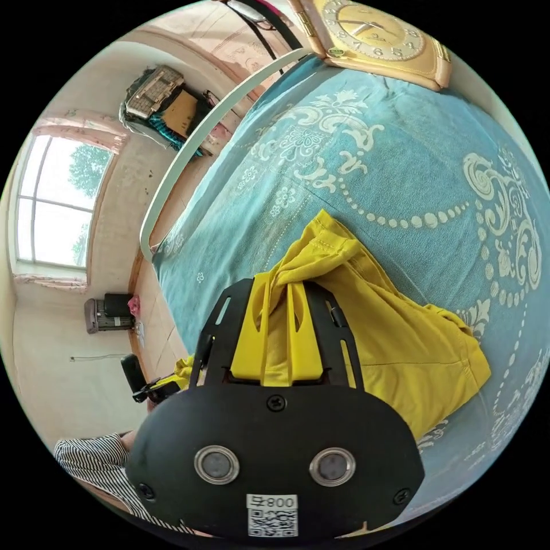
**depth from camera for the spot at (203, 173)
Report lengths in millimeters. Leave out the unit.**
1749

**How far do you reckon the spot at (379, 393) is from the spot at (412, 204), in millimeters? Leave out the unit.**
278

**Is the spot at (379, 393) farther from the camera than the spot at (189, 227), or is it the other way around?**
spot at (189, 227)

**What distance separates the spot at (160, 219) from the camera, in millimeters? Leave out the unit.**
2329

**What depth does the camera see the spot at (333, 211) at, in millimeters? Leave out the unit.**
236

**Please determine whether the spot at (246, 272) is closer to the camera than the spot at (412, 204). Answer yes or no.**
No

